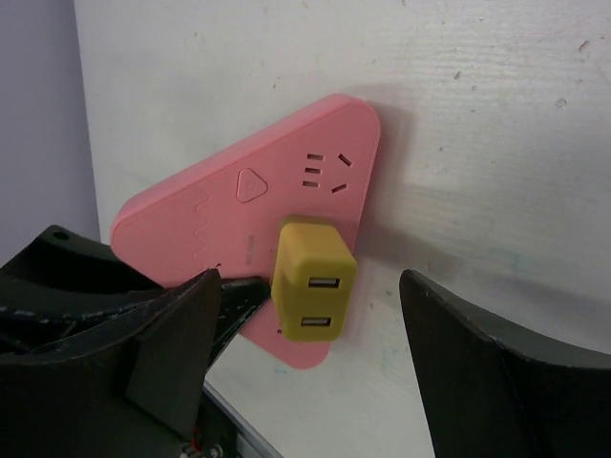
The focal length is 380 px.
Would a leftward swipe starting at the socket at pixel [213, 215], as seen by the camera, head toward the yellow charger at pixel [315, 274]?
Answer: no
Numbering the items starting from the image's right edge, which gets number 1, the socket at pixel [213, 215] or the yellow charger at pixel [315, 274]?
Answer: the yellow charger
